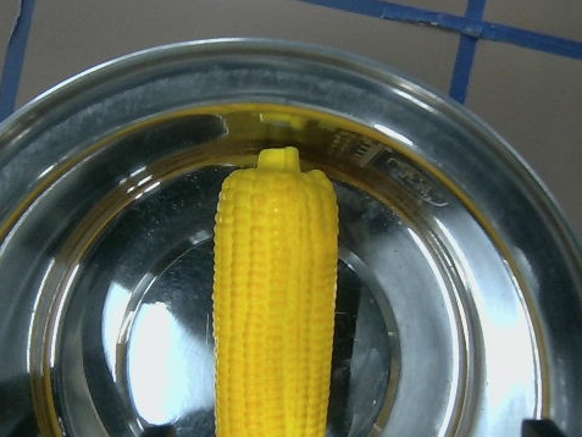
### How much farther into the scene does the spot at (439, 274) lie than the spot at (536, 309)? Measure in cm.
4.9 centimeters

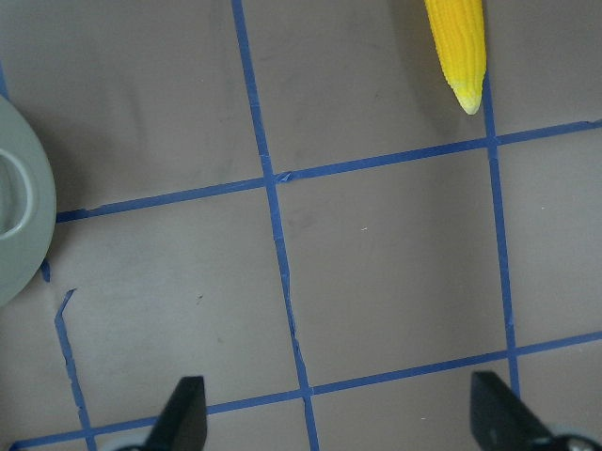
### How much farther into the scene does the spot at (390, 434) lie than the spot at (237, 65)? Measure in cm.
7.0 centimeters

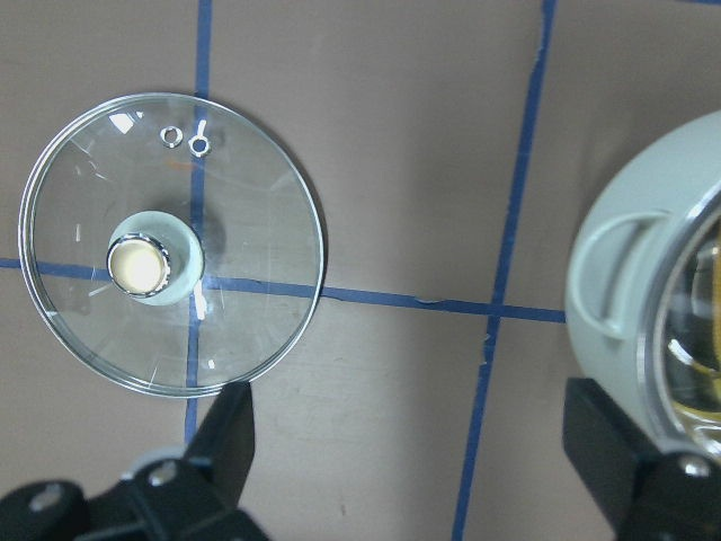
### How much farther into the scene does the spot at (345, 417) lie than the spot at (228, 407)? Measure in cm.
32.4 centimeters

